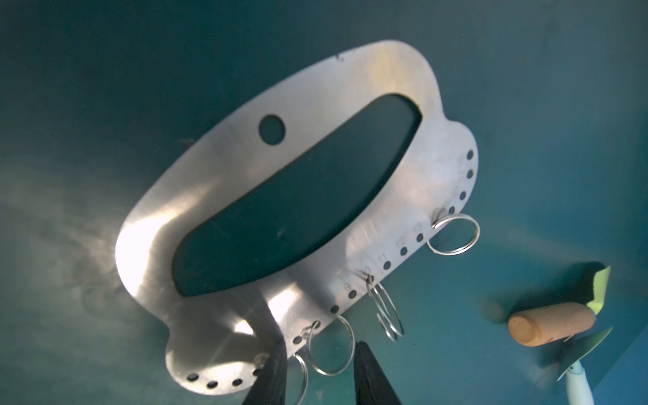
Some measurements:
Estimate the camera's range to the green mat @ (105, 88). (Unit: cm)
That's 5.2 centimetres.
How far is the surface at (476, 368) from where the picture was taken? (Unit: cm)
18.2 centimetres or so.
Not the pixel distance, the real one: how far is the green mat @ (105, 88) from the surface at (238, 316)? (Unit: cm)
~7.1 centimetres
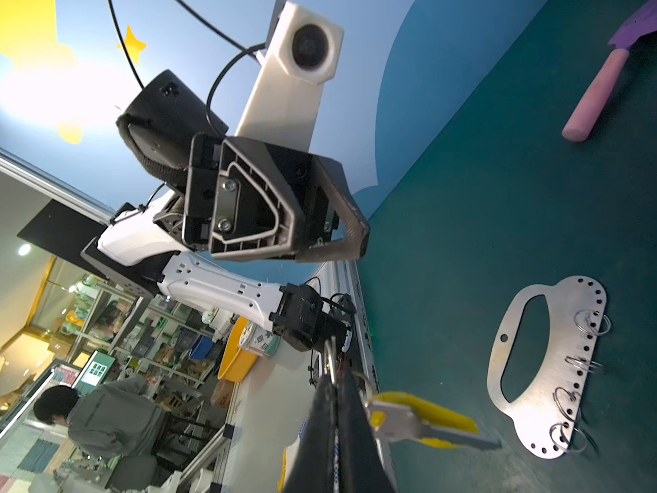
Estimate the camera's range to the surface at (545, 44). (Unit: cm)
That's 46.0 centimetres.
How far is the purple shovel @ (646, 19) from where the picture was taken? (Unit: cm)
30.0 centimetres or so.
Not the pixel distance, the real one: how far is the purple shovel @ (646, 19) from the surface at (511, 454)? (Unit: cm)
~46.1 centimetres
